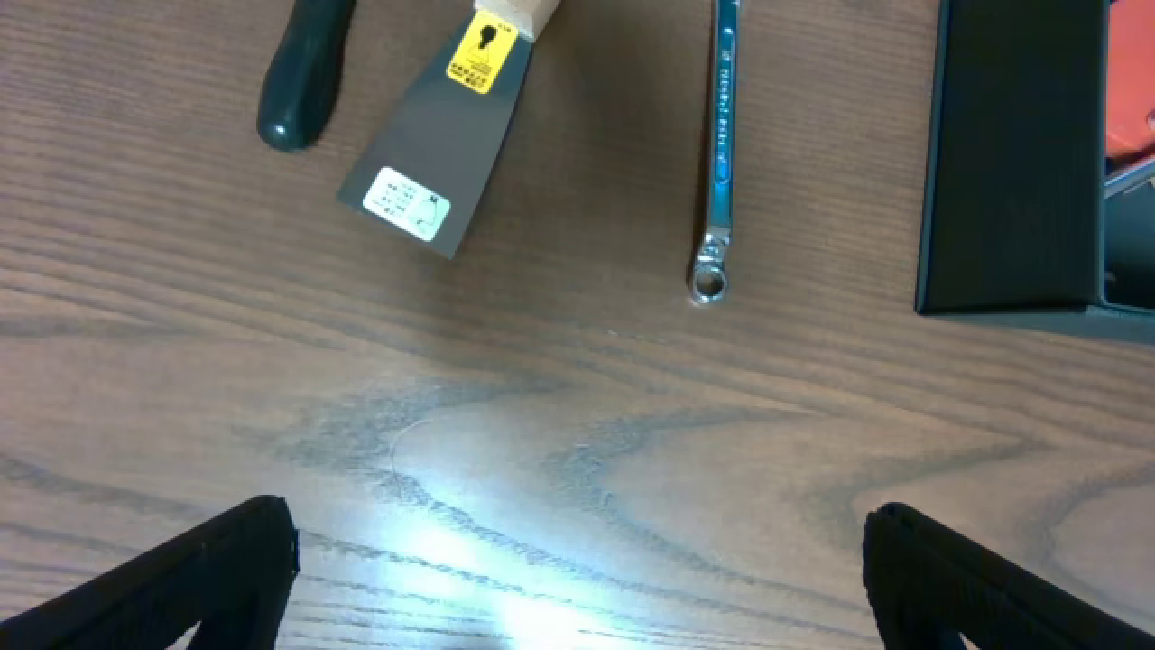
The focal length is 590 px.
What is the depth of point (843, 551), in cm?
25.0
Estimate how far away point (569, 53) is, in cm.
24.2
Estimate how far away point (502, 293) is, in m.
0.24
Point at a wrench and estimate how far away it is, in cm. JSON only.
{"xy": [708, 277], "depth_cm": 24.2}
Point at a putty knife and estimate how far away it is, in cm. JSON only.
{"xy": [419, 177], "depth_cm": 22.7}
